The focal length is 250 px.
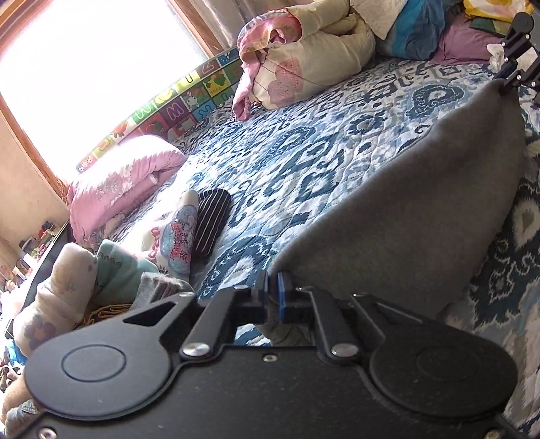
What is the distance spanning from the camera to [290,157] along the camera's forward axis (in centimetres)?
58.4

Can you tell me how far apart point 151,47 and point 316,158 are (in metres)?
1.673

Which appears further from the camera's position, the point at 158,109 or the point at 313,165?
the point at 158,109

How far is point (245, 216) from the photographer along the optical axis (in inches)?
19.28

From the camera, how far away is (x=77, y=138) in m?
1.298

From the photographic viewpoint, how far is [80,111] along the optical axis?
125.1 cm

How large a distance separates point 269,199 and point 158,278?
0.892 feet

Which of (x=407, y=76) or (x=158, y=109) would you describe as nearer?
(x=407, y=76)

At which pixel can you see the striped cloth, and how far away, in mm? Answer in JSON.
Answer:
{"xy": [210, 223], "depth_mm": 499}

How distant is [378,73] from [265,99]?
0.503m

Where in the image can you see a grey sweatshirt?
(405, 215)

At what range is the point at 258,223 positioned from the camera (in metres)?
0.448

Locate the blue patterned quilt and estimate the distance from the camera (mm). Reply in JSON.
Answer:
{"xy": [303, 162], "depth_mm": 529}

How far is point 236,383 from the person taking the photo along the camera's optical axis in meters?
0.049

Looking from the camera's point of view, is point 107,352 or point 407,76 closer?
point 107,352

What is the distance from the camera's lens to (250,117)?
1.183m

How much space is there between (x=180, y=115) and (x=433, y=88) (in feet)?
4.940

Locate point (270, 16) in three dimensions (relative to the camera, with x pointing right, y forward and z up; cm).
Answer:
(-0.5, 70.1, 73.5)

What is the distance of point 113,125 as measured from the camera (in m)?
1.400

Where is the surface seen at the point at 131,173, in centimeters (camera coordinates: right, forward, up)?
(-63.3, 100.0, 20.1)
